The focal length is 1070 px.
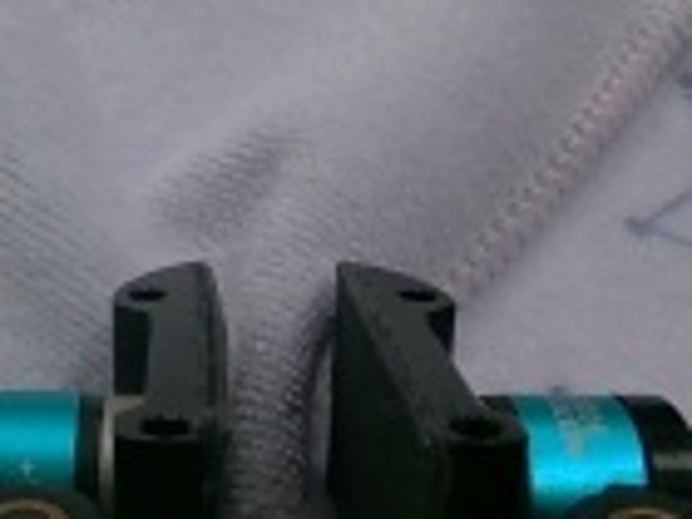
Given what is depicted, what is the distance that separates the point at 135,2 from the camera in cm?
13.5

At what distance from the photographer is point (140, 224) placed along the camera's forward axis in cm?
10.9

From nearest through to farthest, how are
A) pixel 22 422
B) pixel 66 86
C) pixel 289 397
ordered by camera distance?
pixel 22 422, pixel 289 397, pixel 66 86

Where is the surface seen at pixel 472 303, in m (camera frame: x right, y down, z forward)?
(0.012, 0.005, 0.113)

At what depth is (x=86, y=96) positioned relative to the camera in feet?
0.396

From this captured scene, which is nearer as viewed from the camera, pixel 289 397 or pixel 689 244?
pixel 289 397

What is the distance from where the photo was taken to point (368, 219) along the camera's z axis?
114 mm

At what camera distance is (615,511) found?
75 millimetres

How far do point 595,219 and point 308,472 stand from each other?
4.8 centimetres

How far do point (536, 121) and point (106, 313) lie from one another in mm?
58

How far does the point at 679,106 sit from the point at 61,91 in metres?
0.076

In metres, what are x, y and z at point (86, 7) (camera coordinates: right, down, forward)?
(-0.033, -0.032, 0.132)

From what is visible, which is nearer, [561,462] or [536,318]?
[561,462]

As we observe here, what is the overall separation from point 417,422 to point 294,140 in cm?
4.8

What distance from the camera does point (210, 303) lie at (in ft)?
0.302

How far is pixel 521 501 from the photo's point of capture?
0.255 ft

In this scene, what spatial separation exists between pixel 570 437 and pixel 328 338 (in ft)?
0.090

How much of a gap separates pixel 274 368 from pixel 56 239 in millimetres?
25

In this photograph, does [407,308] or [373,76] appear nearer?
[407,308]

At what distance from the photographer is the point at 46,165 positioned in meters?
0.109

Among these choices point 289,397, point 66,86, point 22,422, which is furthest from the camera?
point 66,86

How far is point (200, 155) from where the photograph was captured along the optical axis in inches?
4.59

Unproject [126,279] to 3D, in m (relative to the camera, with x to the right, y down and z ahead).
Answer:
(-0.022, 0.002, 0.103)
